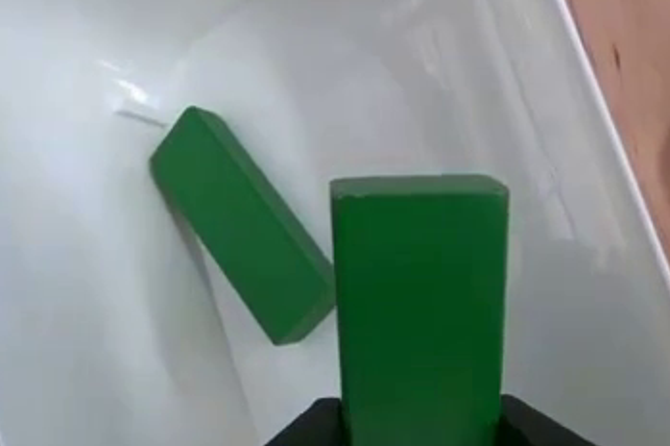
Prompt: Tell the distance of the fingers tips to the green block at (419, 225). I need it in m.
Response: 0.038 metres

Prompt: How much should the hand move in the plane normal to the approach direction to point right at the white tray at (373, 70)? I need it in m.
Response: left 0.007 metres, up 0.059 metres

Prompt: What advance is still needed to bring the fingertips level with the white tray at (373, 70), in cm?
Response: 9.5 centimetres

